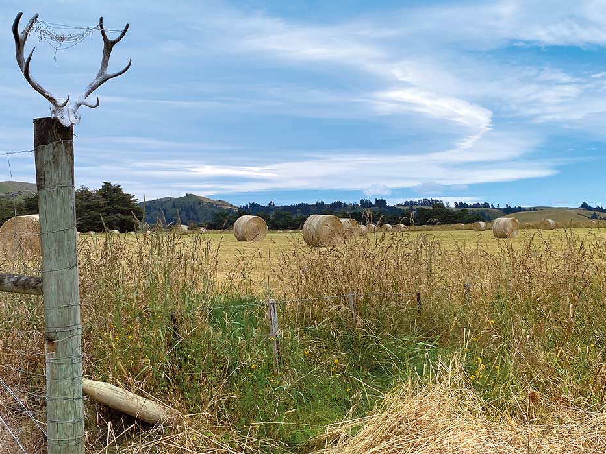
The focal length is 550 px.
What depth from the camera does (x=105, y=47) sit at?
2.89 metres

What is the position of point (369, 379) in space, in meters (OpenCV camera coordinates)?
(0.55, 1.24, 4.52)

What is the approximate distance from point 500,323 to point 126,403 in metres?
3.45

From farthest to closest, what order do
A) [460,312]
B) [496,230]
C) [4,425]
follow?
1. [496,230]
2. [460,312]
3. [4,425]

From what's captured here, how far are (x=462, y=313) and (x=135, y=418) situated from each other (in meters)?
3.16

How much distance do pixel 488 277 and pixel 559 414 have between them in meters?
2.50

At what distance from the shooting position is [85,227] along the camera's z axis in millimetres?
6132

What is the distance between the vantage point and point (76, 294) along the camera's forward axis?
9.74 ft

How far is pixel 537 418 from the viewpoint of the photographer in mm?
3747

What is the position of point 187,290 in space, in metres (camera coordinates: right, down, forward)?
(-0.88, 0.48, 4.21)

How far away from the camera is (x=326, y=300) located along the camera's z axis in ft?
17.5

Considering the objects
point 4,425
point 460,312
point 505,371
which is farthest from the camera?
point 460,312

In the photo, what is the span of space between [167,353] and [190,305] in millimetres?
440

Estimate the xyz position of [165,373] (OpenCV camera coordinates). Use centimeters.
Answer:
(-94, 101, 381)

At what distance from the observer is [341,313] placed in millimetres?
5213

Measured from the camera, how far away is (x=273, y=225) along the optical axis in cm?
3091

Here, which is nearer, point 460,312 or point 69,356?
point 69,356

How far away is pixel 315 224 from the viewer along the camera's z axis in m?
20.8

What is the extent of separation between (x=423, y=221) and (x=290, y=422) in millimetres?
4806

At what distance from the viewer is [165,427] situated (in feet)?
11.6

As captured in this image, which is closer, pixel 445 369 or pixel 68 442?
pixel 68 442

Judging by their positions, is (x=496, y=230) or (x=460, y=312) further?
(x=496, y=230)

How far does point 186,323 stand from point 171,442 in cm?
83
